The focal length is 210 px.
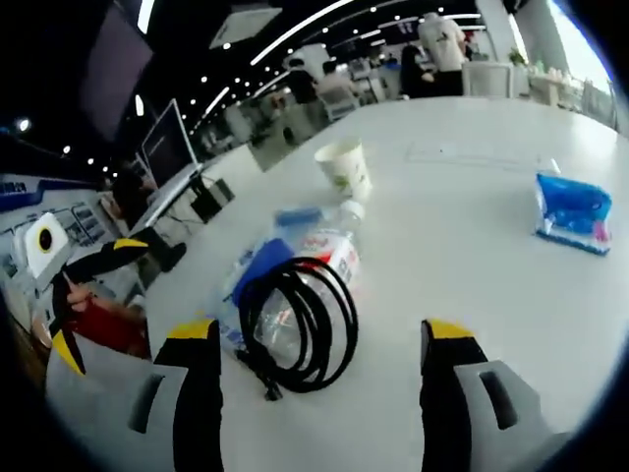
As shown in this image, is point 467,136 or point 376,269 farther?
point 467,136

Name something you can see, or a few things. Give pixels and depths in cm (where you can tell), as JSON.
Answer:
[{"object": "paper cup", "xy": [344, 167], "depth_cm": 25.8}, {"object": "clear bottle", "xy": [341, 247]}, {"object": "coiled black cable", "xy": [300, 324]}]

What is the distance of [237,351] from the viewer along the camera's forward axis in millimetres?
166

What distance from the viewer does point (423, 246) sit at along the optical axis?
194 millimetres

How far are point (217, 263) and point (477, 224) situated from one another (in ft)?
1.290

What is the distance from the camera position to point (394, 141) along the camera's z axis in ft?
1.371

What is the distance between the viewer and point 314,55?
3.539 metres

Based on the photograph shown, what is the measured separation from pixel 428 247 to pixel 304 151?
1.783ft

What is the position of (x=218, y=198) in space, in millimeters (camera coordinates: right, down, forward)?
(-942, -318, 1790)

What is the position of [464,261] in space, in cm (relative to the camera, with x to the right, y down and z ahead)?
(13.5, 2.7, 15.8)

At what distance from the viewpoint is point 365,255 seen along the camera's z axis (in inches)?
8.65

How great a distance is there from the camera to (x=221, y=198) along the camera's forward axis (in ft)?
5.914

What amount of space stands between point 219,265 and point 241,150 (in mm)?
1769

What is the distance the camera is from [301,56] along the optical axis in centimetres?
351.8

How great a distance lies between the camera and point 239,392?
0.146 m

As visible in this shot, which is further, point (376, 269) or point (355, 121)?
point (355, 121)

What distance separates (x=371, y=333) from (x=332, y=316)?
0.040 meters

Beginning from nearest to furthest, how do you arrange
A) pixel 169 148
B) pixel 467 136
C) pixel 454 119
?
pixel 467 136
pixel 454 119
pixel 169 148
